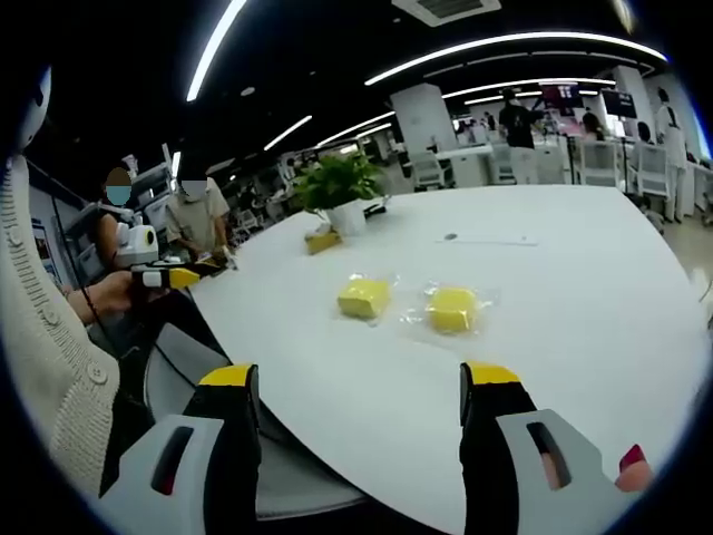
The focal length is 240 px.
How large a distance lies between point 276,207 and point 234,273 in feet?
15.72

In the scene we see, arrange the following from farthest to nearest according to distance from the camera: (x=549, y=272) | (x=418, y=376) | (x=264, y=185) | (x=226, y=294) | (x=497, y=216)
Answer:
(x=264, y=185)
(x=226, y=294)
(x=497, y=216)
(x=549, y=272)
(x=418, y=376)

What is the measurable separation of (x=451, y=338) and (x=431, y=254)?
0.29 meters

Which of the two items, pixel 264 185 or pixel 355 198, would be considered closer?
pixel 355 198

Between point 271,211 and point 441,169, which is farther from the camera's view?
point 271,211

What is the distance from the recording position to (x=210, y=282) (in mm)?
1104

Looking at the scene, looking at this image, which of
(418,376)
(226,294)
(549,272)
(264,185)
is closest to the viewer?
(418,376)

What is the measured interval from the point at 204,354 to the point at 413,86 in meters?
6.45

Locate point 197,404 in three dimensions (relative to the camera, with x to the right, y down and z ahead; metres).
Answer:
(-0.062, 0.054, 0.063)

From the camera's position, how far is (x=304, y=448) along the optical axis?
237mm

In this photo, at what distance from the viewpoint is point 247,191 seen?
5.20 m

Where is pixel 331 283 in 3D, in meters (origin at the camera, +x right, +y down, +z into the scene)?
(-0.072, 0.053, 0.626)

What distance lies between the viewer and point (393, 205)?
1.17m

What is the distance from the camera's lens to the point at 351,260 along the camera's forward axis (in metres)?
0.72

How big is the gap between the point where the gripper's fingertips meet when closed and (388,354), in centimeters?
23.5

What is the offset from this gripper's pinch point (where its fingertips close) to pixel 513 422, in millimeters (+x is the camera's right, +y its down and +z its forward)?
(40, -2, -75)

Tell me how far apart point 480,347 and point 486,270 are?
20.6cm

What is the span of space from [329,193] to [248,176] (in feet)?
17.57

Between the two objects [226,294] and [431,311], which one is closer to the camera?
[431,311]

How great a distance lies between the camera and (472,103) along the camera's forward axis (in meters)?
4.64

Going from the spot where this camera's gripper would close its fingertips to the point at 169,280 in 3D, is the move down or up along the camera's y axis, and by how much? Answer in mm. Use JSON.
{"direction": "up", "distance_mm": 32}

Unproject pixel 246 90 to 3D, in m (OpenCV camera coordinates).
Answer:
(-1.686, -2.615, 2.550)

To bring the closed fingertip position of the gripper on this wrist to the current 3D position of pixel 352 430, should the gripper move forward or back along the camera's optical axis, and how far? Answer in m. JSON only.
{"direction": "forward", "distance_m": 0.114}

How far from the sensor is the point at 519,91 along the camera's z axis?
3547 millimetres

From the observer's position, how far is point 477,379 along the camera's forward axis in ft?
0.28

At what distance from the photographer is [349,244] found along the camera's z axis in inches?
33.81

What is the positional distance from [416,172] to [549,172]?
2.03 meters
